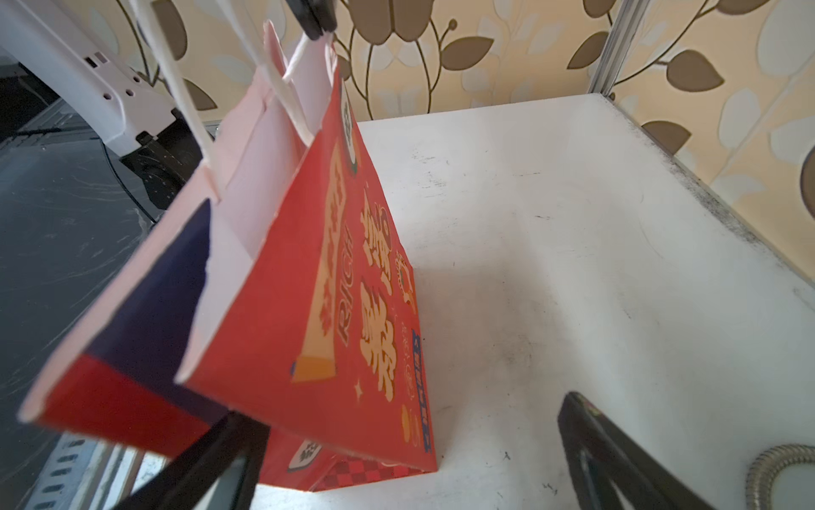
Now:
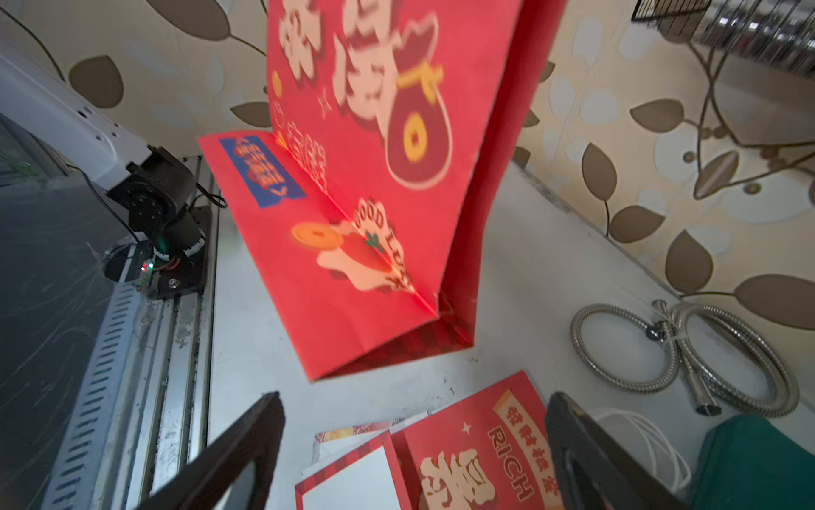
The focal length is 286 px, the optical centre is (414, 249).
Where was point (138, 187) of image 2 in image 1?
[150, 161]
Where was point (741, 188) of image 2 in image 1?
out of view
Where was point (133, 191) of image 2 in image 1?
[147, 165]
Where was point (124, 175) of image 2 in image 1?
[134, 146]
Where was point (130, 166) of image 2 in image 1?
[142, 136]
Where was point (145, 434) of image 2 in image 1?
[128, 465]
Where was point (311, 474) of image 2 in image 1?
out of view
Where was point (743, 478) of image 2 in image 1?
out of view
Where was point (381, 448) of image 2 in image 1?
out of view
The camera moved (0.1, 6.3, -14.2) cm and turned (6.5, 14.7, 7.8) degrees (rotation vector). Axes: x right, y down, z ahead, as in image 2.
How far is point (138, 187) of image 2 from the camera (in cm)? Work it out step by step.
Same point in image 1: (150, 161)
Lens distortion: small
Without the rotation = (150, 161) rotated by (-6.5, -14.7, -7.8) degrees = (-34, 225)
Shift in x = -34 - 138 = -172 px
Pixels from centre = -34 - 414 = -448 px
Depth = (focal length · move right - pixels from centre · move ahead) / shift = (286 · 0.1 - (-448) · (-14.2)) / (-172) = (28.6 - 6361.6) / (-172) = -6333 / (-172) = 36.8 cm
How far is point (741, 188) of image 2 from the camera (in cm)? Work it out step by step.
Same point in image 1: out of view, so can't triangulate
Estimated depth ≈ 40.5 cm
